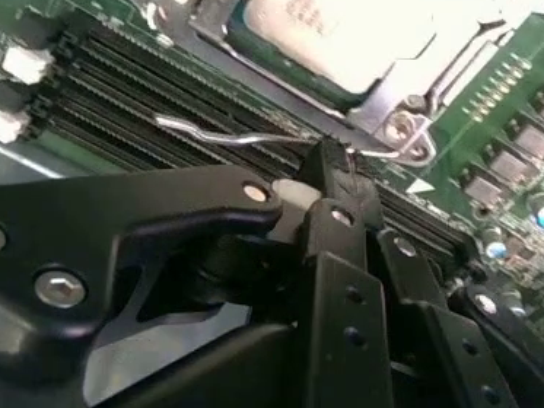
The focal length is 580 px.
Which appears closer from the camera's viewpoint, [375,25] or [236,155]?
[375,25]

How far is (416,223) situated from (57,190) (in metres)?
0.126

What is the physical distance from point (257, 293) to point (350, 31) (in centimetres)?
7.3

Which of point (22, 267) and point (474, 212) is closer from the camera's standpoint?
point (22, 267)

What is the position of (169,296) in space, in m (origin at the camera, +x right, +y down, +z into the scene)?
(-0.018, 0.017, 0.105)

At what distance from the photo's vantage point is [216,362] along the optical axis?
0.075 meters

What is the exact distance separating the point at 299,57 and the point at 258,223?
61mm

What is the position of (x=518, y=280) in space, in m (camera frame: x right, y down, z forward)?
(0.087, 0.027, 0.201)

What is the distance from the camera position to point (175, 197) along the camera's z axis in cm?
9.8

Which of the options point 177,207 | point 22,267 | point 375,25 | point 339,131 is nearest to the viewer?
point 22,267

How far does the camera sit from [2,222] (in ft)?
0.248

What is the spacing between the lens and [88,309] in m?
0.070

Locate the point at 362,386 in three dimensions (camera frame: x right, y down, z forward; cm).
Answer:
(1.1, 2.3, 7.3)

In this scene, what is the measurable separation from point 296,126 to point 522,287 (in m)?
0.103

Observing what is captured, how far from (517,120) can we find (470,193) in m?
0.025

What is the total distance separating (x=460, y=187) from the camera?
178 mm

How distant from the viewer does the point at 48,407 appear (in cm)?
6.8

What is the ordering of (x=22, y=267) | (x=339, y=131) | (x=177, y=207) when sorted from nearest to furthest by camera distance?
1. (x=22, y=267)
2. (x=177, y=207)
3. (x=339, y=131)

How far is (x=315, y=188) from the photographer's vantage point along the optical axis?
0.456 feet

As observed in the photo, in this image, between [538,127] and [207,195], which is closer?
[207,195]

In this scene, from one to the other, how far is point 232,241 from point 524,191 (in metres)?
0.114

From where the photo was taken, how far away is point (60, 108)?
167mm

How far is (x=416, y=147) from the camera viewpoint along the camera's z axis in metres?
0.174
